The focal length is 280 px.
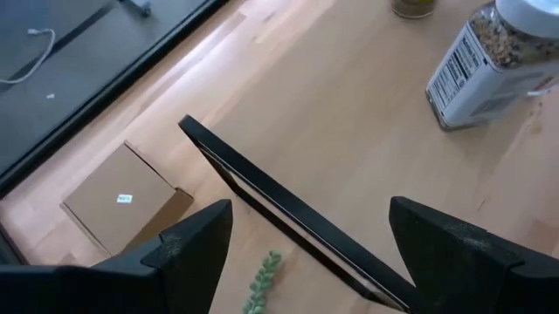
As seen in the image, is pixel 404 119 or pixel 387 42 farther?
pixel 387 42

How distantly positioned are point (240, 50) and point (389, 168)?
1.135 feet

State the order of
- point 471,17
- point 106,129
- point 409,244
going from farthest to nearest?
point 106,129, point 471,17, point 409,244

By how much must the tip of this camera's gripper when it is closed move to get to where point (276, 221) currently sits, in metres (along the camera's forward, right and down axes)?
(0.244, -0.017, 0.059)

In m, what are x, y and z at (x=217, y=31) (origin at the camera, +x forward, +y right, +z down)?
(0.485, -0.110, -0.221)

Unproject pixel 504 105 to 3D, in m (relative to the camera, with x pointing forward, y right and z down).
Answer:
(0.191, 0.152, -0.037)

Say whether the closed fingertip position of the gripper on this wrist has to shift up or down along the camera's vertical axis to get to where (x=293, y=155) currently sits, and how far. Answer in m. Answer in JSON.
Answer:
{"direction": "up", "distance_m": 0.022}

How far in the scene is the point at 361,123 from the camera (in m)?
0.233

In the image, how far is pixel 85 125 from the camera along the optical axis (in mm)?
438

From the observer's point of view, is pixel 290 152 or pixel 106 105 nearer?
pixel 290 152

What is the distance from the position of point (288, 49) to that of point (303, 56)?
0.056 feet

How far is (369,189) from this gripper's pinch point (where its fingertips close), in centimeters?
11.7

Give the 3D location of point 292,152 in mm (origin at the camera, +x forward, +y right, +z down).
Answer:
(230, 9, -6)

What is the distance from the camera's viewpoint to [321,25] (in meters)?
0.277

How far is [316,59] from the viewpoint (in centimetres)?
26.2

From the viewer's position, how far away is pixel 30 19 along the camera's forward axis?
179.2cm

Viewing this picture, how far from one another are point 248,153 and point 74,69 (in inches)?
73.54

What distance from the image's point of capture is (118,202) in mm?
333

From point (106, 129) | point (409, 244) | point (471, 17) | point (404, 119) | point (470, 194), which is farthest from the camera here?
point (106, 129)

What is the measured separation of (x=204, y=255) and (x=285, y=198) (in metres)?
0.104

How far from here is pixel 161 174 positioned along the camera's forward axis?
1.127 feet

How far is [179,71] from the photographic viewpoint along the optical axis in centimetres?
46.1

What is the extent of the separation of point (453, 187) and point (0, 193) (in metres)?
0.577

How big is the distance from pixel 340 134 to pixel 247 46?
0.307 m

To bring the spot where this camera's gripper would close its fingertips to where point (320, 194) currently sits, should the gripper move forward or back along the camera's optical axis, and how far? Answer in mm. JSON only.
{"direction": "forward", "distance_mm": 105}

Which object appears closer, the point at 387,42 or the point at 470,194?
the point at 470,194

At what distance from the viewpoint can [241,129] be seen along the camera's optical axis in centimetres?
24.1
